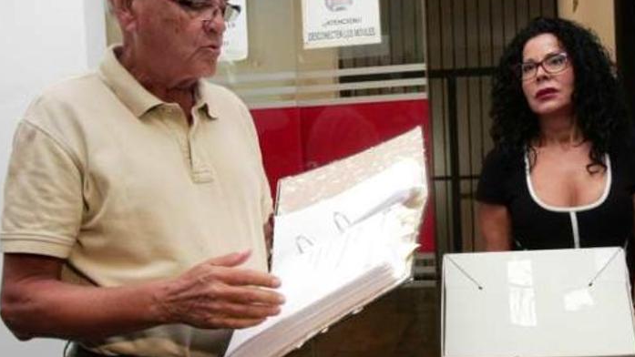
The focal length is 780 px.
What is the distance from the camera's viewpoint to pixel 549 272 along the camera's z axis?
1621mm

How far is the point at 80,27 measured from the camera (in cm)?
234

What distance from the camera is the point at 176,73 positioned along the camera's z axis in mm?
1287

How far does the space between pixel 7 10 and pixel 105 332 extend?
1.53m

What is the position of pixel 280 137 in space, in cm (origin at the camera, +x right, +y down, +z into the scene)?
(-13, -14, 270)

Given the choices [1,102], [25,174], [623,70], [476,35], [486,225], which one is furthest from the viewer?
[476,35]

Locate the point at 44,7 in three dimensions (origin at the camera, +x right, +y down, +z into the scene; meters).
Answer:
(-0.82, -0.51, 2.34)

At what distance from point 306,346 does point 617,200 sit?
1522mm

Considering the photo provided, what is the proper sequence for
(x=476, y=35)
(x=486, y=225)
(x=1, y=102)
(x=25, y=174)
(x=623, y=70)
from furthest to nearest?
1. (x=476, y=35)
2. (x=623, y=70)
3. (x=1, y=102)
4. (x=486, y=225)
5. (x=25, y=174)

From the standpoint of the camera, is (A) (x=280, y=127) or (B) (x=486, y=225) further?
(A) (x=280, y=127)

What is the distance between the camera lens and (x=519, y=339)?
1514mm

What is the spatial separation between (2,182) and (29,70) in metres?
0.35

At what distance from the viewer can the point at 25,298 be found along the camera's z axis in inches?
45.2

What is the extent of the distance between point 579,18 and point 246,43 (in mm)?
3505

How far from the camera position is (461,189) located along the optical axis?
23.9ft

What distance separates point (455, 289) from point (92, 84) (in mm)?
844

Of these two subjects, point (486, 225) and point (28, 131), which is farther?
point (486, 225)

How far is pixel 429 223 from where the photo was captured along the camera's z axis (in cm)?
270

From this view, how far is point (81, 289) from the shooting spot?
115cm

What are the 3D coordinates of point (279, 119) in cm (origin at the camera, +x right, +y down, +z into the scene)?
(-13, -20, 270)

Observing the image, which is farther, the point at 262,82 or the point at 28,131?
the point at 262,82

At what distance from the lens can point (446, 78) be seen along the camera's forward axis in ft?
24.1

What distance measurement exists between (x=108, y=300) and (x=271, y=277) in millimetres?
241
